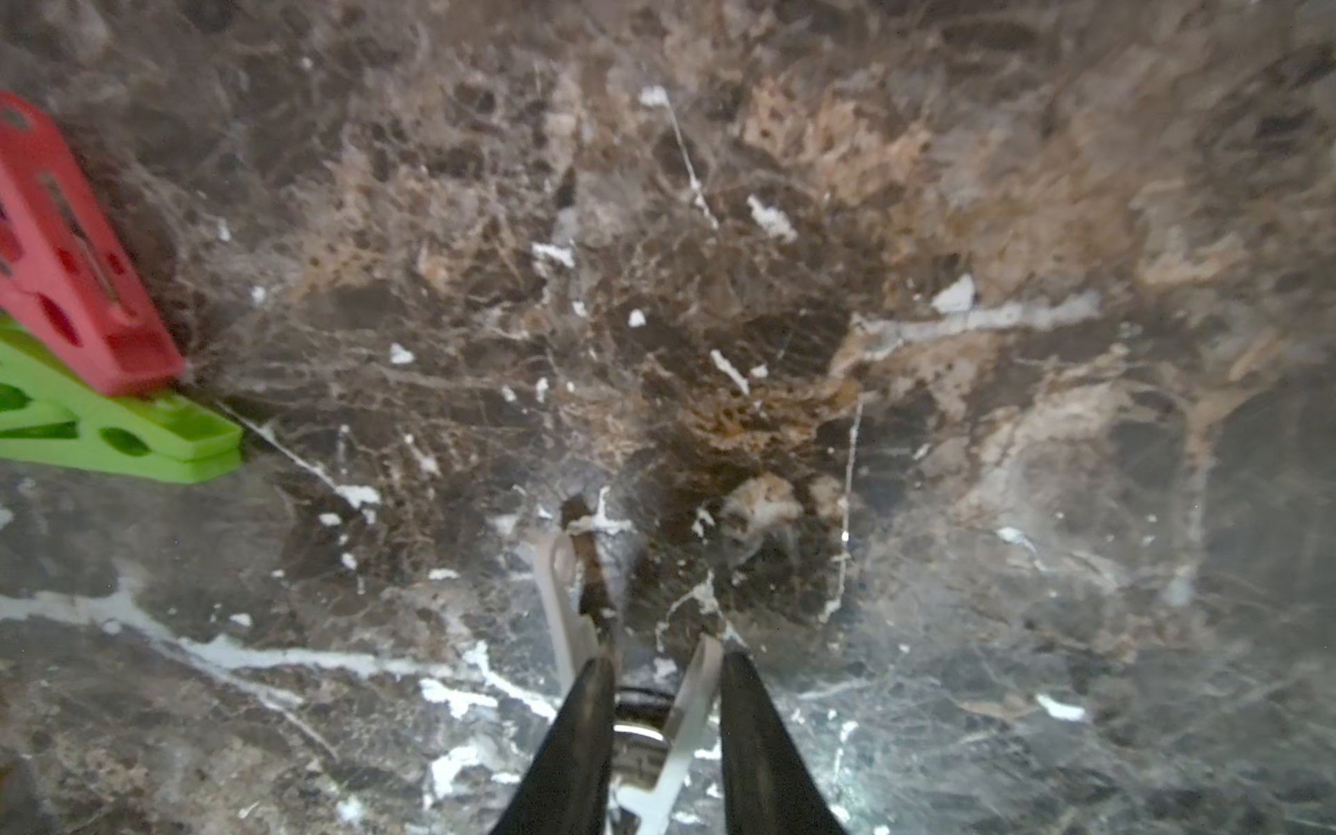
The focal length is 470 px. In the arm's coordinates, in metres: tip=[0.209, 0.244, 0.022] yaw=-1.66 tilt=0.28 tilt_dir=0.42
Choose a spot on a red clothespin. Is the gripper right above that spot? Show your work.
Red clothespin: pixel (108, 325)
Going straight down, the gripper lands at: (675, 639)
Gap right in the image ≈ -0.115 m
Gap up in the image ≈ 0.065 m
Image right, in the arm's axes = (cos(yaw), sin(yaw)) = (cos(-1.66), sin(-1.66)) = (-0.089, -0.996)
Image up, in the arm's axes = (-sin(yaw), cos(yaw)) = (0.996, -0.089)
Move = gap right · image right + gap up · image up = -0.115 · (-0.089, -0.996) + 0.065 · (0.996, -0.089) = (0.075, 0.109) m
Target = tip + move = (0.209, 0.244) + (0.075, 0.109) = (0.284, 0.353) m
Distance to move = √(0.075² + 0.109²) = 0.132 m
Lined up (within 0.02 m)? 0.132 ≥ 0.02, so no
